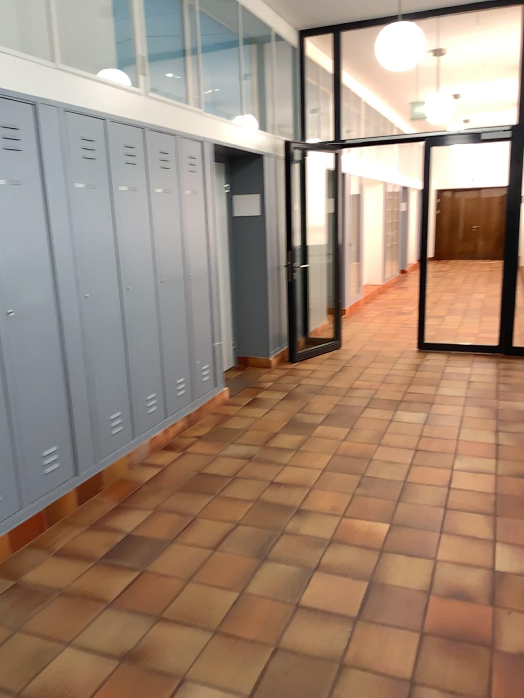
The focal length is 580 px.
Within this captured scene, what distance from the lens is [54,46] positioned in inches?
140

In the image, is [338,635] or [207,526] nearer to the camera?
[338,635]

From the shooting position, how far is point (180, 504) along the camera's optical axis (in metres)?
3.28

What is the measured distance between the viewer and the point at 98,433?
351cm

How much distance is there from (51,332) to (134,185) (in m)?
1.20

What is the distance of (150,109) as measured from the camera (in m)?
3.85

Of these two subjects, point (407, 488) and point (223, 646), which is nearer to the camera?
point (223, 646)

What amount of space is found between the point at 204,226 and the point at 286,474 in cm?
217

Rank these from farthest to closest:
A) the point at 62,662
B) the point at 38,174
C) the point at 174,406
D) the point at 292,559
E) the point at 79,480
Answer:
the point at 174,406, the point at 79,480, the point at 38,174, the point at 292,559, the point at 62,662

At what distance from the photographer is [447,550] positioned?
2.78 metres

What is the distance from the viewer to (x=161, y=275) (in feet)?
13.5

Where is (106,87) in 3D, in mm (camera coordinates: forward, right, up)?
(3412, -906, 1492)

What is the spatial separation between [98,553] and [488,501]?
6.89ft

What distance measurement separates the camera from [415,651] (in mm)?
2125

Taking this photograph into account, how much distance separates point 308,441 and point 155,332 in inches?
52.5

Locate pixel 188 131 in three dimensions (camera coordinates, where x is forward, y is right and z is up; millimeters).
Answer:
(4332, -540, 1569)

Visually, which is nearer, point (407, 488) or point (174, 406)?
point (407, 488)

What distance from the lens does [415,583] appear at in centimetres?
253

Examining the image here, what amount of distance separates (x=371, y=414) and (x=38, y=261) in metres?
2.82

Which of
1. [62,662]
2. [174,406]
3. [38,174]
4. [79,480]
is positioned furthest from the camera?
[174,406]

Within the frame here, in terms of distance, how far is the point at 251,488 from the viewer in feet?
11.4

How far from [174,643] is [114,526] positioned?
3.27ft

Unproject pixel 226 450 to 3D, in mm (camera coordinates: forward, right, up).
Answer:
(4047, -239, -756)
